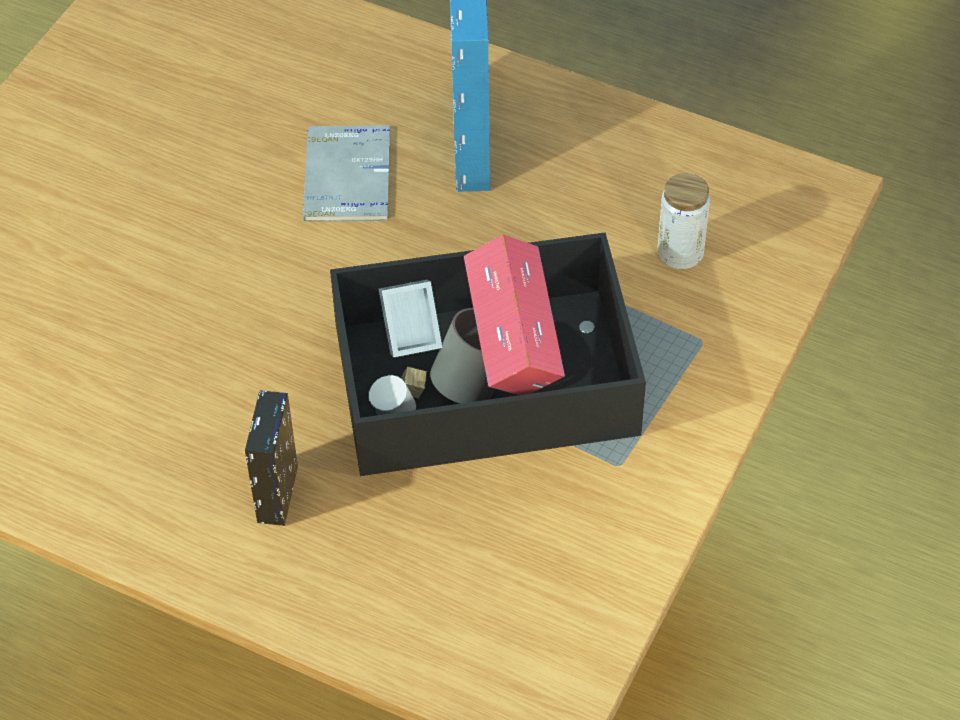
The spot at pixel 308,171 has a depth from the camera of 10.3 feet.
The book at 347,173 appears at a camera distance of 10.2 feet.
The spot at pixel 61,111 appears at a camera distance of 10.6 feet.
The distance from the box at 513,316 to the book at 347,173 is 1.7 feet.
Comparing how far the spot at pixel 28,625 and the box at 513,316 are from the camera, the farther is the spot at pixel 28,625.
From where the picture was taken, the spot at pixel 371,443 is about 9.0 feet away.
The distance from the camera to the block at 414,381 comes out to 9.4 feet.
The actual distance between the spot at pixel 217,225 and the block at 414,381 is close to 1.4 feet.
